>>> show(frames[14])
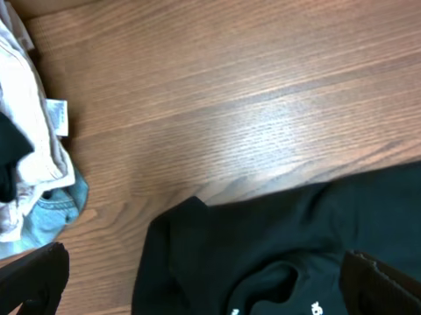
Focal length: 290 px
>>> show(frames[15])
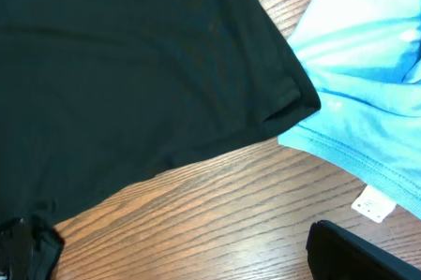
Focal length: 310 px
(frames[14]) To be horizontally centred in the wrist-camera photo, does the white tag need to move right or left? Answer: right
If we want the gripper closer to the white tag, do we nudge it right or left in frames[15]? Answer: right
